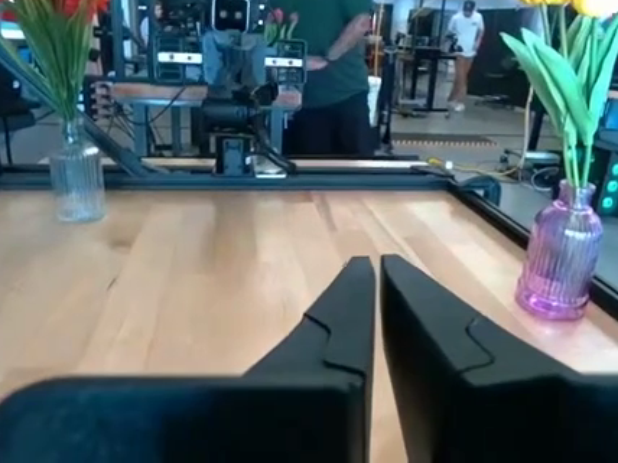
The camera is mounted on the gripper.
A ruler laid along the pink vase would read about 13cm.
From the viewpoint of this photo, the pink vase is 43cm away.
